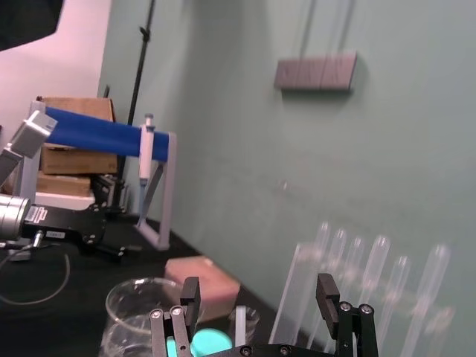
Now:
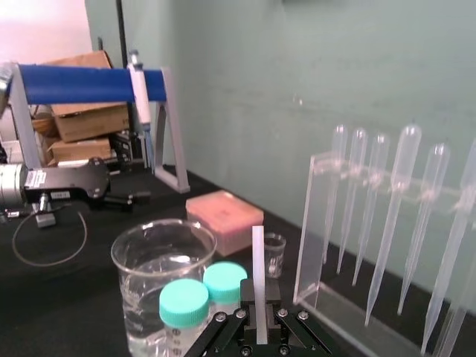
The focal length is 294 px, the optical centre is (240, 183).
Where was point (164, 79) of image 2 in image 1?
[169, 142]
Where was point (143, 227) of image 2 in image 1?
[135, 282]
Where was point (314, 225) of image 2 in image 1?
[290, 309]
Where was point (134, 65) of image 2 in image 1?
[147, 127]
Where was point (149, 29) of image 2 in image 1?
[158, 91]
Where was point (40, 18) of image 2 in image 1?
[58, 58]
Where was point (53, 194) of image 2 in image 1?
[48, 232]
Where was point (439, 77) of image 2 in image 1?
[404, 192]
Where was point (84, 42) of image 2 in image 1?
[91, 85]
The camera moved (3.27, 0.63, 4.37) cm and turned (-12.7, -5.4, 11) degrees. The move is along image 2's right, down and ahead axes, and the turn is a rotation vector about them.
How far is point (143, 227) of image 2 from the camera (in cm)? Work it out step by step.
Same point in image 1: (135, 282)
Lens distortion: small
With the camera's turn undone = (135, 282) rotated by (12.7, 5.4, -11) degrees = (183, 226)
Shift in x = 183 - 143 = 40 px
Pixels from centre = 183 - 240 = -57 px
Depth = (focal length * move right - pixels from centre * move ahead) / shift = (294 * 3.27 - (-57) * 4.37) / 40 = (961.38 - (-249.09)) / 40 = 1210.47 / 40 = 30.3 cm
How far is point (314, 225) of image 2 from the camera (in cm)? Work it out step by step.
Same point in image 1: (290, 309)
Lens distortion: small
With the camera's turn undone = (290, 309) rotated by (12.7, 5.4, -11) degrees = (331, 226)
Shift in x = 331 - 314 = 17 px
Pixels from centre = 331 - 240 = 91 px
Depth = (focal length * move right - pixels from centre * move ahead) / shift = (294 * 3.27 - 91 * 4.37) / 17 = (961.38 - 397.67) / 17 = 563.71 / 17 = 33.2 cm
